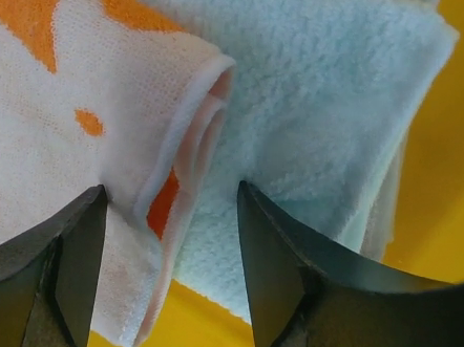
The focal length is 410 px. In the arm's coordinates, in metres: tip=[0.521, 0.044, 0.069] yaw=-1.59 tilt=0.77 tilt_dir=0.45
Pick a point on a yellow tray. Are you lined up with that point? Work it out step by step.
Yellow tray: pixel (449, 232)
Spot straight below the gripper: (170, 195)
Offset right in the image: about 0.096 m
Offset up in the image: about -0.017 m
Image right, in the arm's axes = (cos(yaw), sin(yaw)) = (cos(-1.59), sin(-1.59)) = (-0.019, -1.000)
Image up, in the arm's axes = (-sin(yaw), cos(yaw)) = (1.000, -0.019)
Move = offset right * image right + offset up * image up = 0.096 * (-0.019, -1.000) + (-0.017) * (1.000, -0.019) = (-0.019, -0.096) m
Target = tip + move = (0.521, 0.044) + (-0.019, -0.096) = (0.502, -0.052) m
Distance to move = sqrt((-0.019)^2 + (-0.096)^2) = 0.098 m
Lined up (within 0.02 m)? 0.098 >= 0.02, so no
